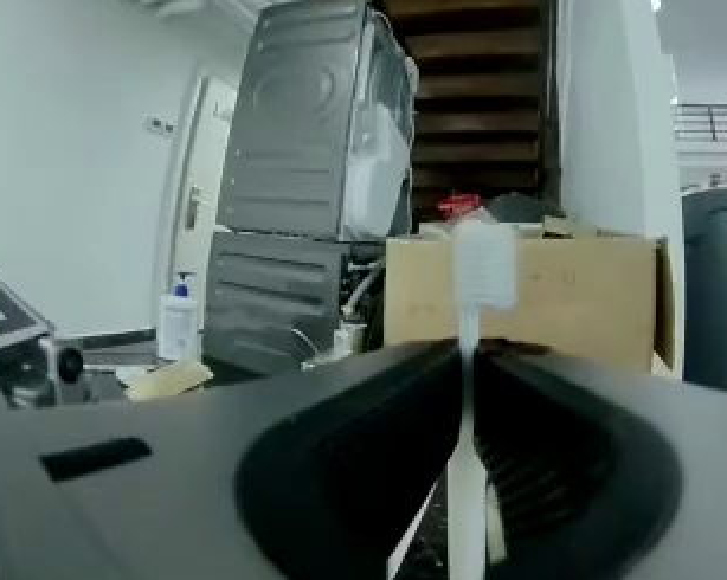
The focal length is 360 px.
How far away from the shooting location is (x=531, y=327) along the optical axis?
612 mm

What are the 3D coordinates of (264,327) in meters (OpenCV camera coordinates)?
(-0.298, 0.118, 1.147)

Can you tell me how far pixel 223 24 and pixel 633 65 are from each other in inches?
117.09

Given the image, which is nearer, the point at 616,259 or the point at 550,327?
the point at 616,259

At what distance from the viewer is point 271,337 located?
1.139 meters

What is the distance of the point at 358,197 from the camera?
102.6 centimetres

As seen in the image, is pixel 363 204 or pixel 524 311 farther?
pixel 363 204

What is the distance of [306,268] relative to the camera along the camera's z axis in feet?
3.496

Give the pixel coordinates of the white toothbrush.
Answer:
(462,512)

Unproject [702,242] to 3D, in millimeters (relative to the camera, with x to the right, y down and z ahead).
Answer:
(915, -58, 713)

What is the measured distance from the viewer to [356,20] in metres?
0.926

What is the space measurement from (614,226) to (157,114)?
110.06 inches

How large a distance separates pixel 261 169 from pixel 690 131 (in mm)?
5955

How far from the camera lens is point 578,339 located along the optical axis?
23.08 inches

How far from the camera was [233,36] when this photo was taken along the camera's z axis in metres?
2.486

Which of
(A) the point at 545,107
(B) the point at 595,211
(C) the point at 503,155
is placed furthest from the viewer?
(C) the point at 503,155

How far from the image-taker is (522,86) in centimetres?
163.0

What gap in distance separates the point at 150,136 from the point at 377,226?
6.849 feet
